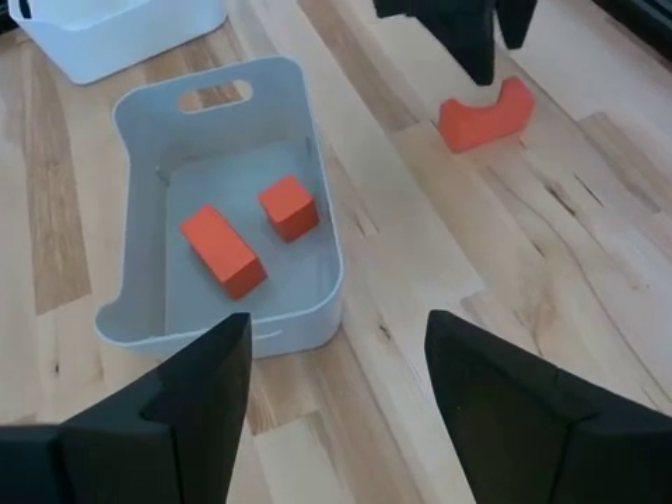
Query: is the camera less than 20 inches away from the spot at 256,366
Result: Yes
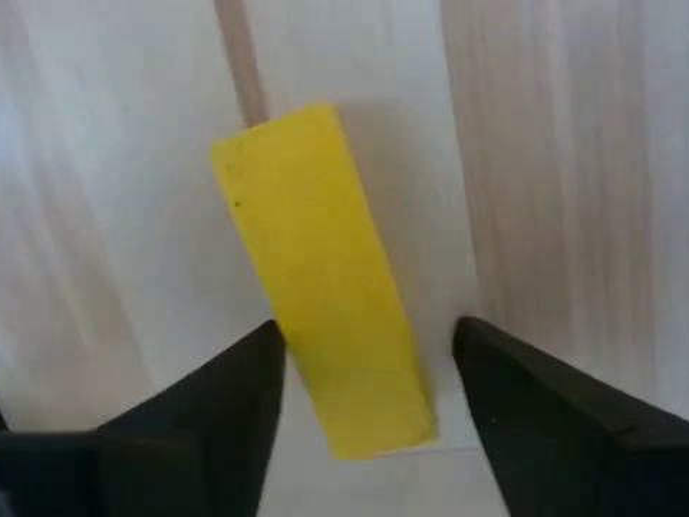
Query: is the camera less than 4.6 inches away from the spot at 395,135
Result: Yes
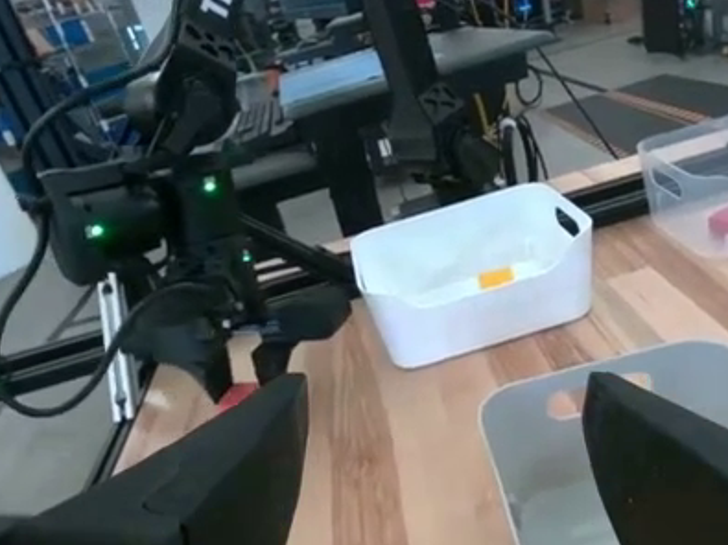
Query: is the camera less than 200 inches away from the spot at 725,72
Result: Yes
